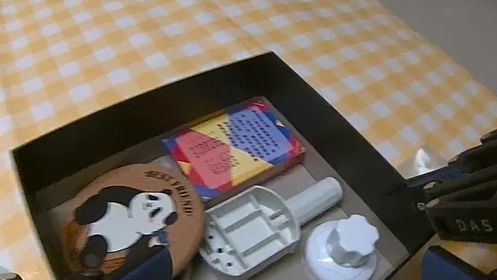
(1) Estimate the camera's range to the round panda coaster. Use inches. Number only.
Solution: 8.7
(2) Tell me how wide the white knob at pixel (350, 245) is. Use inches. Number only.
Solution: 1.1
